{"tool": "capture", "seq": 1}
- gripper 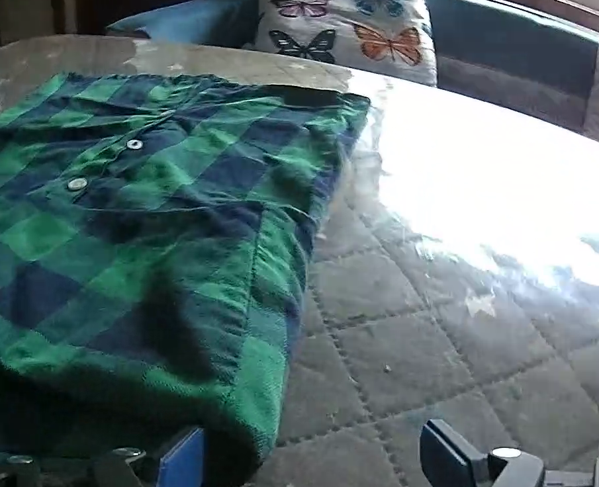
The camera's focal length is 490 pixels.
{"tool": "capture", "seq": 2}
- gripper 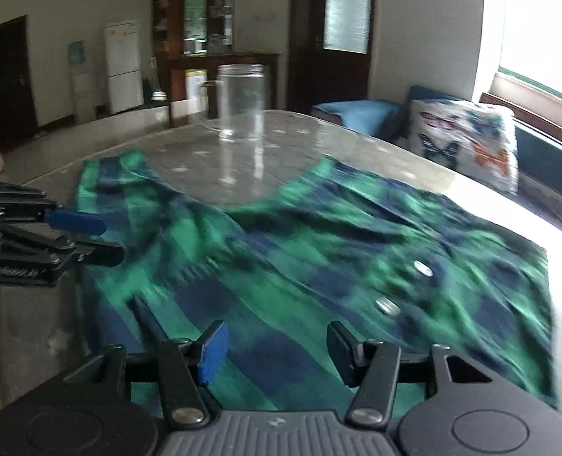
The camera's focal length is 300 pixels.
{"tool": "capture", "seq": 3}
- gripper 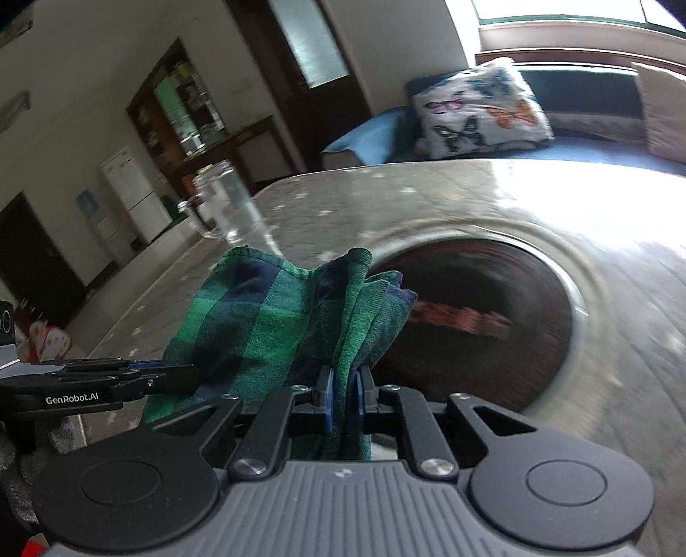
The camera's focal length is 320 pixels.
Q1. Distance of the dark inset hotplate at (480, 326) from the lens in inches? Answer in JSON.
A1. {"result_in": 9.2}

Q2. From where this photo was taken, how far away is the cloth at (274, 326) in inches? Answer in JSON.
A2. {"result_in": 8.4}

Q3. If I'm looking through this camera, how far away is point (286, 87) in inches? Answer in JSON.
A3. {"result_in": 90.5}

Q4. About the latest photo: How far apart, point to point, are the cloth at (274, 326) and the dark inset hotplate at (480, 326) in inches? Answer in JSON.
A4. {"result_in": 6.1}

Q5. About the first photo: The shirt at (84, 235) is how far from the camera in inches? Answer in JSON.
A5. {"result_in": 10.6}

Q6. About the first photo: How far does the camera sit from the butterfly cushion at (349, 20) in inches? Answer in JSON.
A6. {"result_in": 61.2}

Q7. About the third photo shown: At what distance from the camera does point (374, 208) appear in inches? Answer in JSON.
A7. {"result_in": 17.7}

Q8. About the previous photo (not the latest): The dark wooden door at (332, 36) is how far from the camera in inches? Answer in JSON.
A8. {"result_in": 93.7}

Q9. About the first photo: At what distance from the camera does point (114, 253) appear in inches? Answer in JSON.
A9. {"result_in": 10.1}

